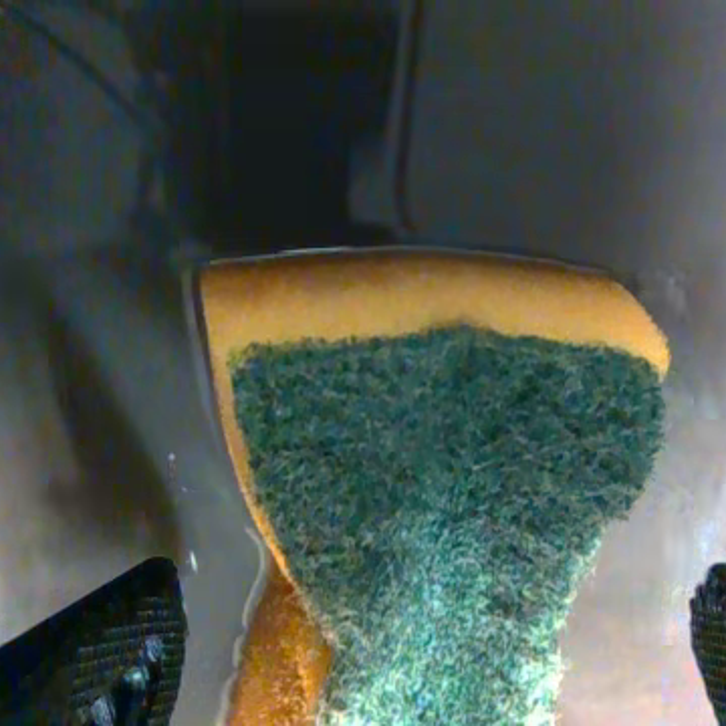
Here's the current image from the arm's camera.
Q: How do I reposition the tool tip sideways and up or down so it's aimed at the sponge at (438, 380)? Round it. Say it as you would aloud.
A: Right by zero centimetres and up by four centimetres.
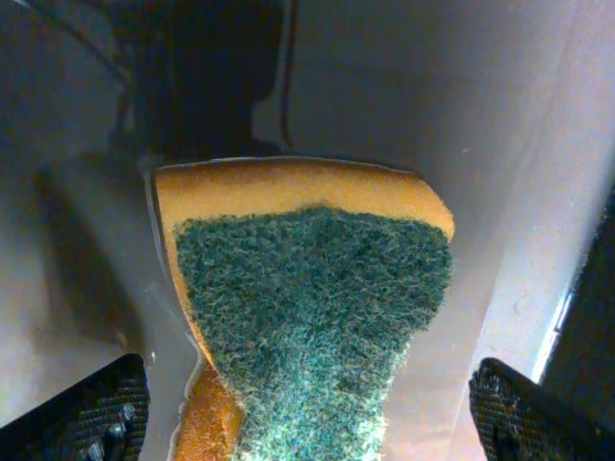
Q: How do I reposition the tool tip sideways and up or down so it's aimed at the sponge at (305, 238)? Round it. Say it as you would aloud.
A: Left by zero centimetres and up by four centimetres.
